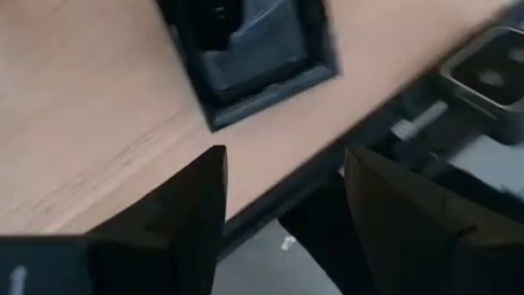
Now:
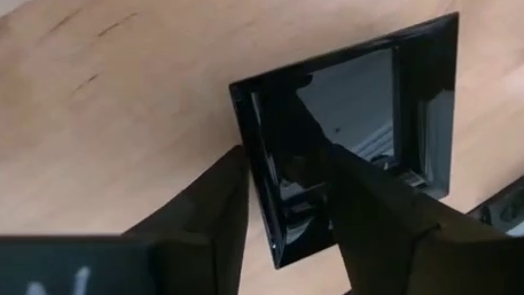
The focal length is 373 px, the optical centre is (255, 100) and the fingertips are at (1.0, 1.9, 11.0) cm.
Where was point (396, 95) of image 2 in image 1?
out of view
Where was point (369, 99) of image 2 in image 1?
[273, 2]
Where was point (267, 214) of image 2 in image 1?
[202, 98]
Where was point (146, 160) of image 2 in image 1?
[111, 62]
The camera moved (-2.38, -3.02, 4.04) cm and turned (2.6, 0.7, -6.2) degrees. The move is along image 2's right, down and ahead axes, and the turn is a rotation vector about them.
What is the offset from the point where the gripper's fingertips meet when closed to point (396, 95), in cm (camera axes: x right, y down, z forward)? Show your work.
Match in image 1: out of view, so can't triangulate
Depth ~ 9.9 cm
Right of the camera = (x - centre x) * depth / focal length = (396 - 255) * 9.9 / 373 = 3.7 cm
Down from the camera = (y - centre y) * depth / focal length = (95 - 100) * 9.9 / 373 = -0.1 cm
Offset = (right, down, depth) - fingertips = (3.7, -0.1, 9.9) - (1.0, 1.9, 11.0) = (2.7, -2.0, -1.1) cm
Between the fingers? no
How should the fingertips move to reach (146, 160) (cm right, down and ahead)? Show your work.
Match in image 1: (111, 62)
Lens distortion: small
Without the rotation = (111, 62) rotated by (-2.6, -0.7, 6.2) degrees = (110, 63)
Parallax in y = 63 - 160 = -97 px
Pixels from centre = 63 - 100 = -37 px
Depth = (focal length * move down - pixels from centre * move ahead) / parallax = (373 * (-3.02) - (-37) * 4.04) / (-97) = (-1126.46 - (-149.48)) / (-97) = -976.98 / (-97) = 10.1 cm
Right of the camera = (x - centre x) * depth / focal length = (146 - 255) * 10.1 / 373 = -3.0 cm
Down from the camera = (y - centre y) * depth / focal length = (160 - 100) * 10.1 / 373 = 1.6 cm
Offset = (right, down, depth) - fingertips = (-3.0, 1.6, 10.1) - (1.0, 1.9, 11.0) = (-4.0, -0.3, -0.9) cm
Between the fingers? maybe
